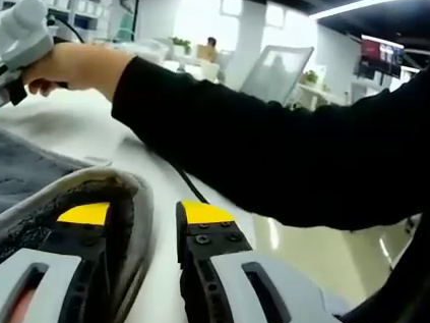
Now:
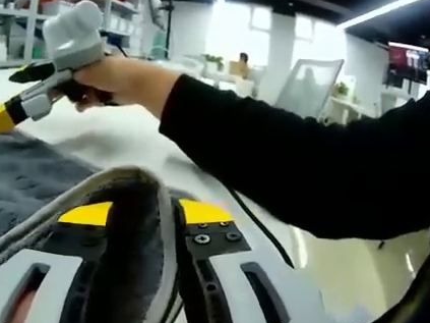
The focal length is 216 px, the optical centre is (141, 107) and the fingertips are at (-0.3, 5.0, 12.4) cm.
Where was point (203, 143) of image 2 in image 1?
[159, 128]
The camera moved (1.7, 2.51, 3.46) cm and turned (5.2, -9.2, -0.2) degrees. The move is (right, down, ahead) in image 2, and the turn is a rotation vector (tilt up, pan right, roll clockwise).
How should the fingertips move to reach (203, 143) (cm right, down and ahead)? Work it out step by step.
Same point in image 1: (159, 128)
Lens distortion: small
Corrected for the turn = (159, 128) rotated by (-5.2, 9.2, 0.2) degrees = (195, 149)
Disparity in x = 195 - 203 = -8 px, too small to triangulate
Depth ≈ 21.3 cm
Right of the camera ≈ 6.4 cm
Down from the camera ≈ 3.6 cm
From the fingertips = (right, down, depth) - fingertips = (6.4, 3.6, 21.3) - (-0.3, 5.0, 12.4) = (6.7, -1.4, 8.9) cm
Is that point where the fingertips would close? no
